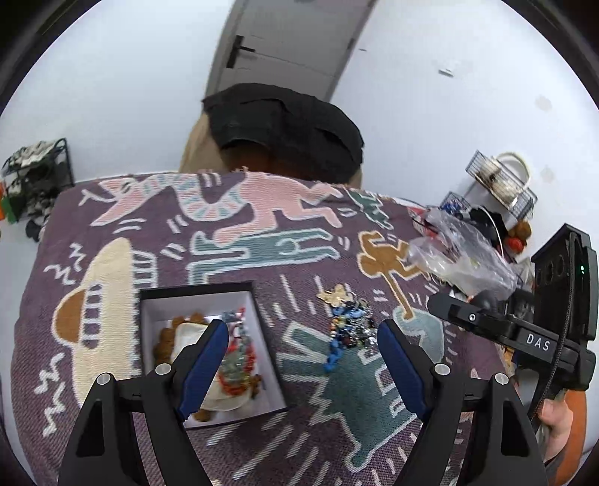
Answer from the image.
Of the surface at (179, 283) and the surface at (395, 371), the one with the larger depth is the surface at (179, 283).
Between the surface at (246, 303) and the surface at (440, 138), the distance is 1059 mm.
In camera coordinates, the surface at (440, 138) has a depth of 788 mm.
